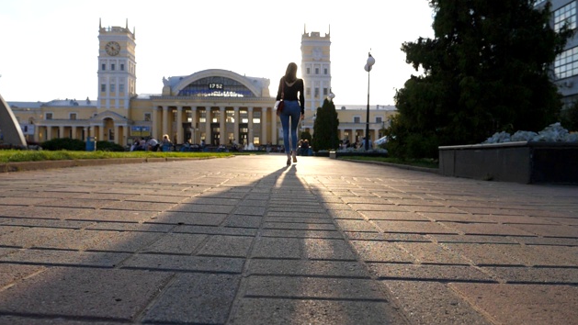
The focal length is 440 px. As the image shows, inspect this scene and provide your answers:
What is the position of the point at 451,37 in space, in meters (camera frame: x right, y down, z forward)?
(4.98, -3.84, 13.46)

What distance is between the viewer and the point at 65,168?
948 centimetres

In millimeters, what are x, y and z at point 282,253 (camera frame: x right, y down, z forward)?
(-37, 524, 2523)

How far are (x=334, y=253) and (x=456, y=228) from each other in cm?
143

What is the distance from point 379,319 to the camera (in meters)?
1.64

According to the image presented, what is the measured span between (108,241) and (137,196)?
2.08 m

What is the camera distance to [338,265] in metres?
2.32

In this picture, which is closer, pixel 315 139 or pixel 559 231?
pixel 559 231

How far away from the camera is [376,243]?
2854mm

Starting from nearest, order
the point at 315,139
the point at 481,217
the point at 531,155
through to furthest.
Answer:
the point at 481,217
the point at 531,155
the point at 315,139

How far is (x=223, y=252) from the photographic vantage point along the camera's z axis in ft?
8.31

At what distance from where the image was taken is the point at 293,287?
77.4 inches

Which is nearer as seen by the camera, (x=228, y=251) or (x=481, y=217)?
(x=228, y=251)

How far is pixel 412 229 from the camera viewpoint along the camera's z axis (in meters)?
3.38

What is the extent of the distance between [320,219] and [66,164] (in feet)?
26.4

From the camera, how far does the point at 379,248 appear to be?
2731mm

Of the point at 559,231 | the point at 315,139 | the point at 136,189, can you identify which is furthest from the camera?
the point at 315,139

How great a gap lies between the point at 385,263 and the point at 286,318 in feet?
3.02

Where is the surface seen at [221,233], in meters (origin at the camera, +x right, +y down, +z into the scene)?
(-0.46, 0.49, 3.01)

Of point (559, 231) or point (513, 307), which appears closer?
point (513, 307)

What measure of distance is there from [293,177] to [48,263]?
19.7 feet

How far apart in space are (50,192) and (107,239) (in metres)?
2.57

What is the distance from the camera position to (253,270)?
2.20 metres
